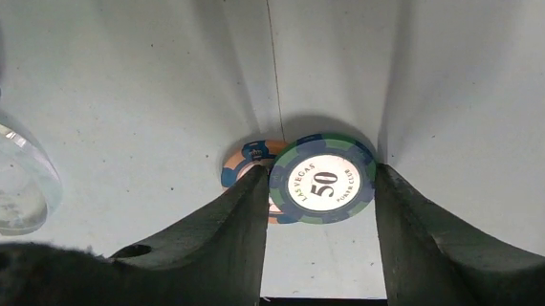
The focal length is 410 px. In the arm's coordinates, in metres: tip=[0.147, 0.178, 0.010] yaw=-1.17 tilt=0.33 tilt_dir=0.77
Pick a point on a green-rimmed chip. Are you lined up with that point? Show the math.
Green-rimmed chip: pixel (324, 169)
Spot straight below the gripper: (322, 175)
Offset right in the image: about 0.000 m
Offset up in the image: about 0.006 m
Image right, in the arm's axes = (cos(yaw), sin(yaw)) = (cos(-1.17), sin(-1.17)) = (0.390, -0.921)
Image up, in the arm's axes = (-sin(yaw), cos(yaw)) = (0.921, 0.390)
Move = offset right * image right + offset up * image up = 0.000 * (0.390, -0.921) + 0.006 * (0.921, 0.390) = (0.006, 0.002) m
Goal = tip + move = (0.147, 0.178) + (0.006, 0.002) = (0.153, 0.180) m
Distance to move = sqrt(0.006^2 + 0.002^2) = 0.006 m
Lined up (within 0.02 m)? 0.006 < 0.02, so yes
